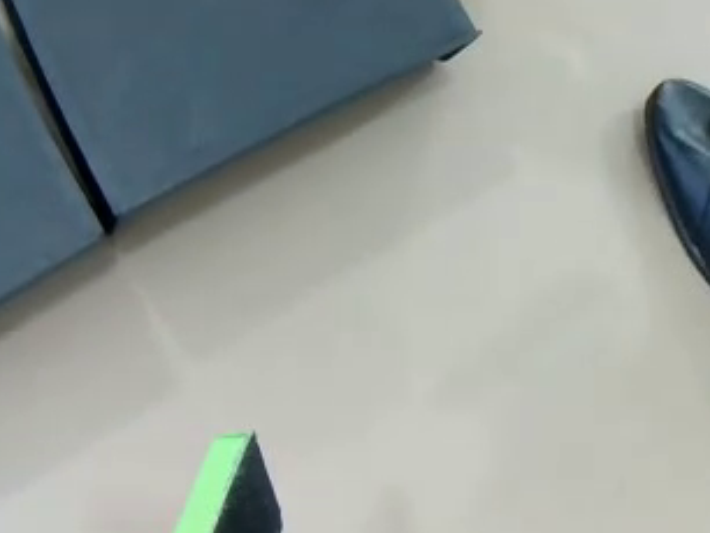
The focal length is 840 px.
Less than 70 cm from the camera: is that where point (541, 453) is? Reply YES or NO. YES.
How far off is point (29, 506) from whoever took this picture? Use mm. 394 mm.
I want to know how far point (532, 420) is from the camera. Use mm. 439 mm.
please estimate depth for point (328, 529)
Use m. 0.410 m.
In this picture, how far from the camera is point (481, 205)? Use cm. 47.5 cm.
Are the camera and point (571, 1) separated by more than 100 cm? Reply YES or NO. NO.
